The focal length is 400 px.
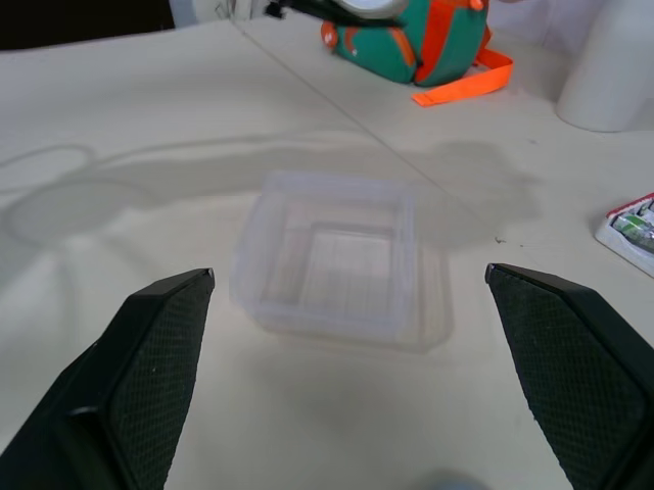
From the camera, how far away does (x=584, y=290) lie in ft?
0.25

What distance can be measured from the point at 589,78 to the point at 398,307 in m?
0.37

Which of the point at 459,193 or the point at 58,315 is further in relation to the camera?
the point at 459,193

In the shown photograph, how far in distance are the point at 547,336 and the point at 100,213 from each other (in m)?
0.34

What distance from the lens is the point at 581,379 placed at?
0.07m

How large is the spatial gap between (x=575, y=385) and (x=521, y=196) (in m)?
0.32

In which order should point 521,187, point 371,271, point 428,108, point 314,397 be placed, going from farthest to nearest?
point 428,108 > point 521,187 > point 371,271 > point 314,397

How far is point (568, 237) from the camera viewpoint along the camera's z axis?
12.52 inches

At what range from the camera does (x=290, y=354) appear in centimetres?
24.0

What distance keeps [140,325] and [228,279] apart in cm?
21.8

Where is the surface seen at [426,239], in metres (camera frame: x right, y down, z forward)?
(0.082, -0.002, 0.315)

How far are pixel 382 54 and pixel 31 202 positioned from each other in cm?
42.5

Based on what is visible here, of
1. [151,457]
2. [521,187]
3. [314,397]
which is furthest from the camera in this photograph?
[521,187]

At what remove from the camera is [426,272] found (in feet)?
0.95

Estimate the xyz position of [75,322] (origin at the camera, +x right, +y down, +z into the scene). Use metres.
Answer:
(-0.158, 0.052, 0.257)

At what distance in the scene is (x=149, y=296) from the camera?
0.249ft

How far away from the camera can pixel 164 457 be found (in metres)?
0.07

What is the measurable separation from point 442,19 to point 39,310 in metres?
0.48

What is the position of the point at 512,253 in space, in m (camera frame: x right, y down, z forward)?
(0.144, 0.009, 0.303)

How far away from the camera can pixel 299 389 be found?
0.734 ft

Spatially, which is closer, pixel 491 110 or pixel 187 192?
pixel 187 192

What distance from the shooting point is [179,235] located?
31.5cm
